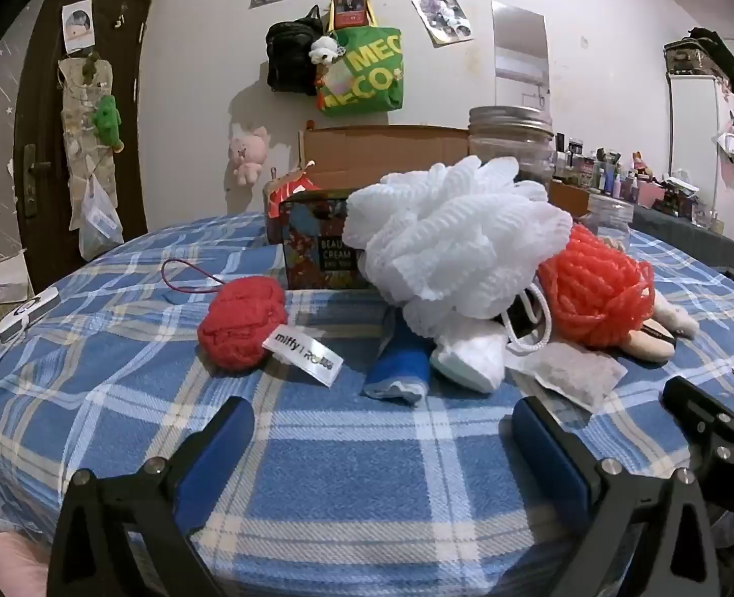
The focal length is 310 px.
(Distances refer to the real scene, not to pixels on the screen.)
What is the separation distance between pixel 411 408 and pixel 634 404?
0.350 feet

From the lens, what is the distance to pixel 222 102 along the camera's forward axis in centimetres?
111.9

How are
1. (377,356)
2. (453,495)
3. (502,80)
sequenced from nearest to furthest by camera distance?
1. (453,495)
2. (377,356)
3. (502,80)

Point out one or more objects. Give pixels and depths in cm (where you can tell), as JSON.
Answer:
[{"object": "white mesh loofah", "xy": [453, 233]}, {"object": "red knit ball", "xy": [242, 322], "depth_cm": 13.0}]

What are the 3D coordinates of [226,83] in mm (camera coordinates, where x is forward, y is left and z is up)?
(1076, 654, 990)

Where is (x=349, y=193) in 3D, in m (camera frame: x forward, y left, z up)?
(0.186, 0.011, 0.065)

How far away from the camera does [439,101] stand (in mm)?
1144

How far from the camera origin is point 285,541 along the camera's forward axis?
0.209 feet

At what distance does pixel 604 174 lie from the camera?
3.552 feet

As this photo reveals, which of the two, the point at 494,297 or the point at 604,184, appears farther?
the point at 604,184

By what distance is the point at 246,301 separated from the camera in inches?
5.46

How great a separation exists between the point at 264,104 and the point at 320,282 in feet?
4.40

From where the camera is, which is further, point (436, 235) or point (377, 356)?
point (377, 356)

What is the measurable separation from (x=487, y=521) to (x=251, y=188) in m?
1.48

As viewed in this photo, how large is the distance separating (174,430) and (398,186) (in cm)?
14.2

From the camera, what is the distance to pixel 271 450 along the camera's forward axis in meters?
0.10

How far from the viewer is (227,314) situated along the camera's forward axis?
13.3 centimetres

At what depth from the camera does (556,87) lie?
3.480 feet
